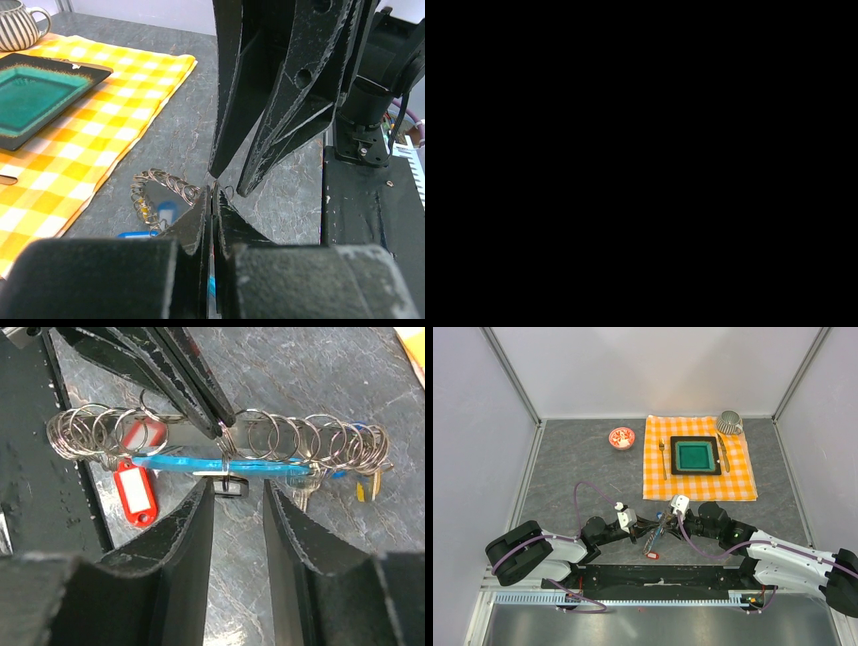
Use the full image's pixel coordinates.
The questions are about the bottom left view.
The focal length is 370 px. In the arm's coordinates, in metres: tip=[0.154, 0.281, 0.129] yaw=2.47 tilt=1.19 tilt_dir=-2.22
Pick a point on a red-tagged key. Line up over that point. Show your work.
Red-tagged key: at (137, 492)
Spot straight below the gripper: (250, 517)
Offset right in the picture ≈ -0.080 m
Offset up in the picture ≈ 0.017 m
Picture right, in the arm's axes = (cos(yaw), sin(yaw)) = (cos(2.47), sin(2.47)) = (-0.783, 0.622)
Picture up, in the arm's axes = (-sin(yaw), cos(yaw)) = (-0.622, -0.783)
Move = offset right · picture right + offset up · picture up = -0.080 · (-0.783, 0.622) + 0.017 · (-0.622, -0.783) = (0.052, -0.063) m
Target = tip + move = (0.154, 0.281) + (0.052, -0.063) = (0.206, 0.218) m
Distance to move = √(0.052² + (-0.063)²) = 0.082 m
Lined up to begin with (within 0.02 m)? 0.082 ≥ 0.02, so no
